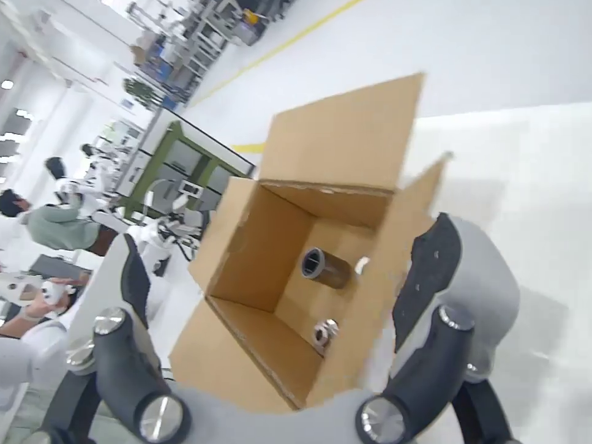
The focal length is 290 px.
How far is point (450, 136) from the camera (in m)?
0.438
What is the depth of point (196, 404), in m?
0.061
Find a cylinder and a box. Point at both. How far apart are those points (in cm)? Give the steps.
Cylinder: pixel (320, 265), depth ≈ 45.0 cm
Box: pixel (325, 189), depth ≈ 37.9 cm
Difference in the image plane ≈ 10.9 cm
Depth difference = 45.0 - 37.9 = 7.1 cm
Total distance = √(difference in the image plane² + depth difference²) = √(10.9² + 7.1²) = 13.0 cm
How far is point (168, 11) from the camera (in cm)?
515.9
